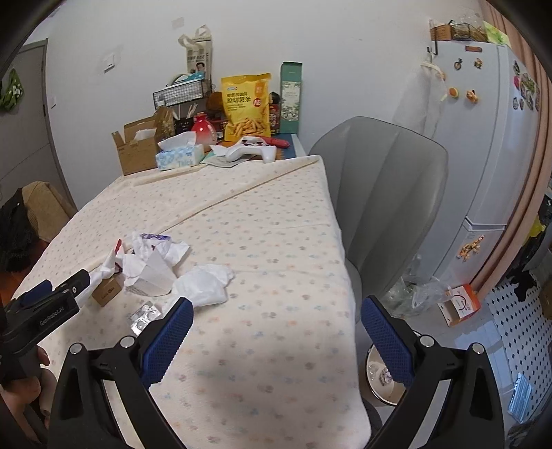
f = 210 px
Which has the larger distance to the camera, pixel 221,344 or pixel 285,204? Answer in JSON. Answer: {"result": "pixel 285,204"}
What's the camera depth reading for pixel 319,104 in cm? Answer in JSON. Answer: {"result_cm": 87.1}
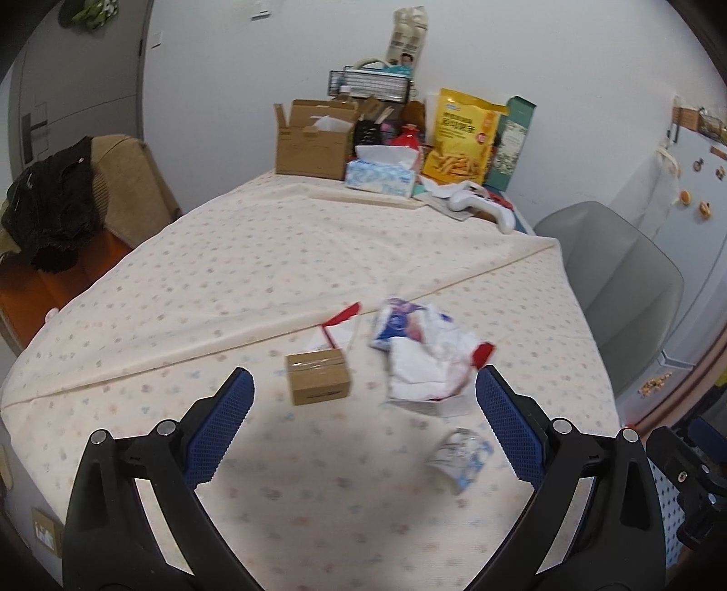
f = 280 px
Which has the larger distance to the camera, pixel 483,237 or pixel 460,459? Answer in JSON. Answer: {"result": "pixel 483,237"}
What's the camera depth reading for pixel 173,279 in cm? Answer in JSON. Answer: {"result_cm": 27.7}
